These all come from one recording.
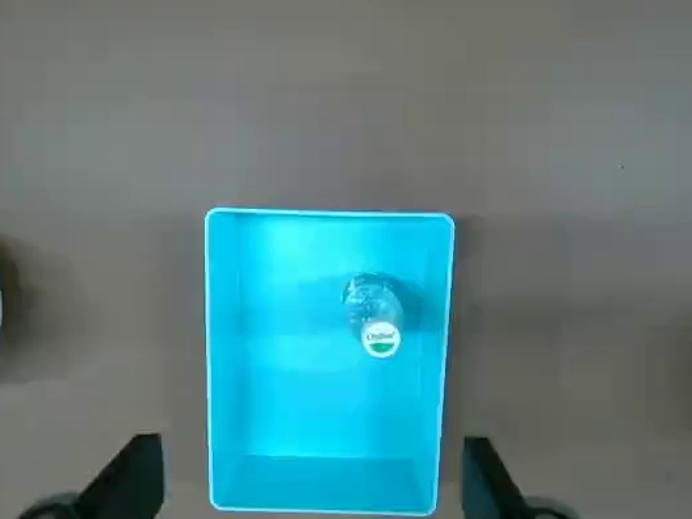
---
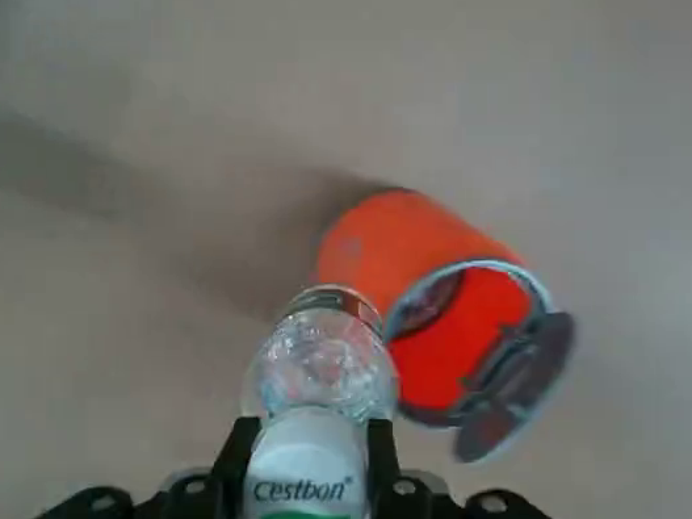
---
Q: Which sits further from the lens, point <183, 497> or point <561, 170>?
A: point <561, 170>
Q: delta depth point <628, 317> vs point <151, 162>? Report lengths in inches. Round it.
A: 9 inches
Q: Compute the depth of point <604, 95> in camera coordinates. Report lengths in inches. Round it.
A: 24 inches
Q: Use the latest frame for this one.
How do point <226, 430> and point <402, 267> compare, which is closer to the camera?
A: point <402, 267>
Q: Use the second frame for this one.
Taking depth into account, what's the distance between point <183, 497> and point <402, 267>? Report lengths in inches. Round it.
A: 12 inches
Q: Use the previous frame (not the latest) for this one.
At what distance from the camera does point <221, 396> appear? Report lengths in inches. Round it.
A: 21 inches
